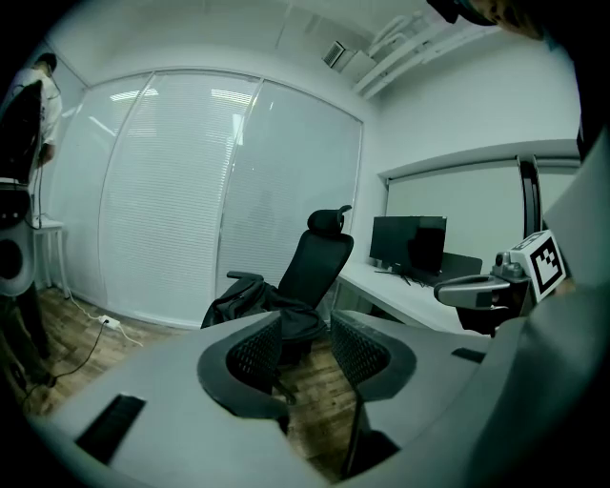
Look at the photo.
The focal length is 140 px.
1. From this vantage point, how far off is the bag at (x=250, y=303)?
Its depth is about 47.4cm.
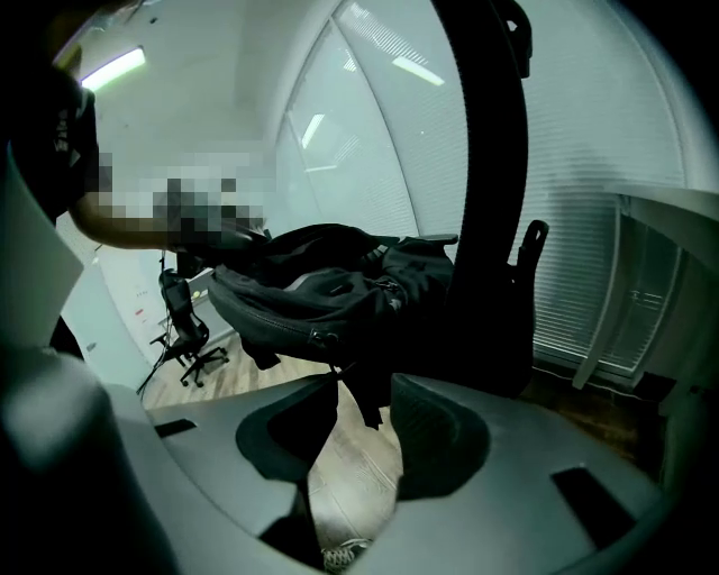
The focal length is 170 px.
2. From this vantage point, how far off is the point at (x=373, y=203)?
Its depth is about 110.1cm.
